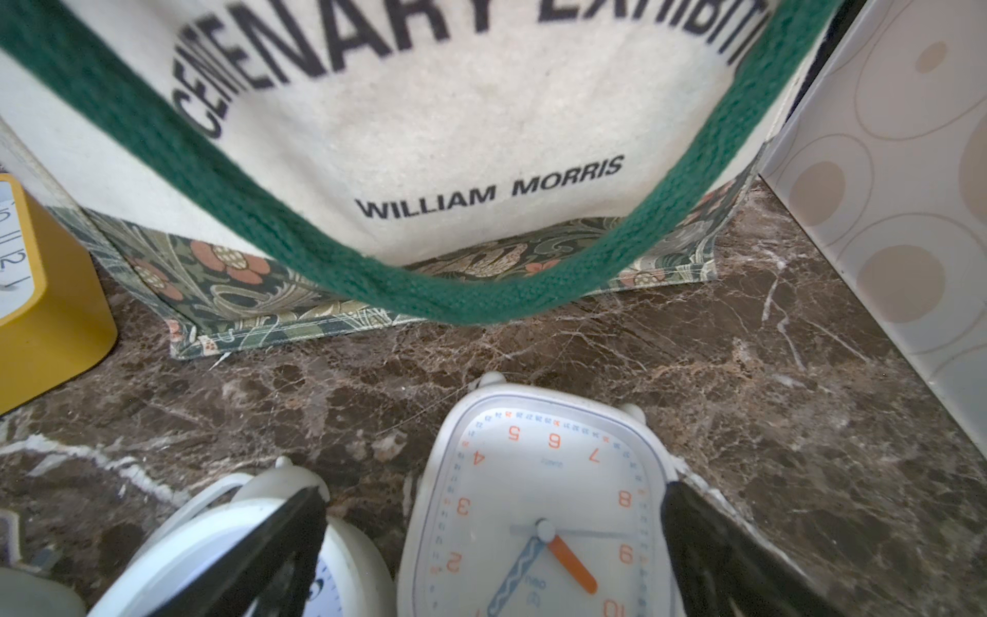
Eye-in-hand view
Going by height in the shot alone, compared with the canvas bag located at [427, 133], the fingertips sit lower.
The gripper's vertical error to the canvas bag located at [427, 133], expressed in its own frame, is 8.5 centimeters up.
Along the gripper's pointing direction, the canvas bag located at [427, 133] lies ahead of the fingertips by 4.8 centimeters.
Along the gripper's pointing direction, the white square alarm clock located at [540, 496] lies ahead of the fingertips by 2.1 centimeters.
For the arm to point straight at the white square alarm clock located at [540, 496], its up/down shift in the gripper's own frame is 2.5 centimeters down.
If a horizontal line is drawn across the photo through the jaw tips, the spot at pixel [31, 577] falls below it.
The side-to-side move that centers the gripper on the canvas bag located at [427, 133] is 2.0 centimeters to the left.
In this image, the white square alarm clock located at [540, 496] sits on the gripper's right.
